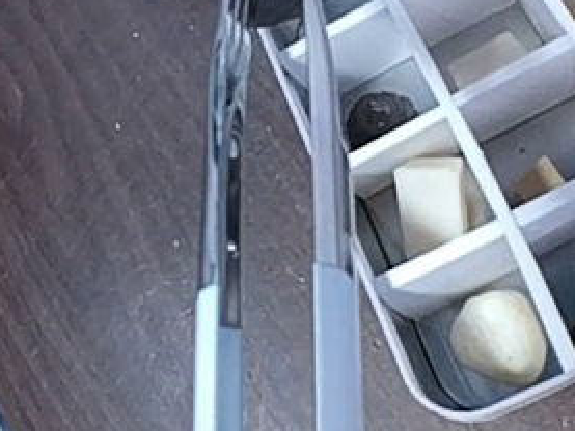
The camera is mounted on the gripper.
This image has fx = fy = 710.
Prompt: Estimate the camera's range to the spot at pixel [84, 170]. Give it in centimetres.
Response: Depth: 32.6 centimetres.

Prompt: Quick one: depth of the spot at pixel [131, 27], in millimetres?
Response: Maybe 337 millimetres.

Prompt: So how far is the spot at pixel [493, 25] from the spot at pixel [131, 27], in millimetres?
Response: Looks like 179 millimetres.

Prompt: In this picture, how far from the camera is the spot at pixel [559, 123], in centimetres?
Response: 23.9 centimetres, roughly.

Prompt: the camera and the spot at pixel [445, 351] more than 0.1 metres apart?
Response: Yes.

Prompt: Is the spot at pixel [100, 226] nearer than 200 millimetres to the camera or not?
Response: No.

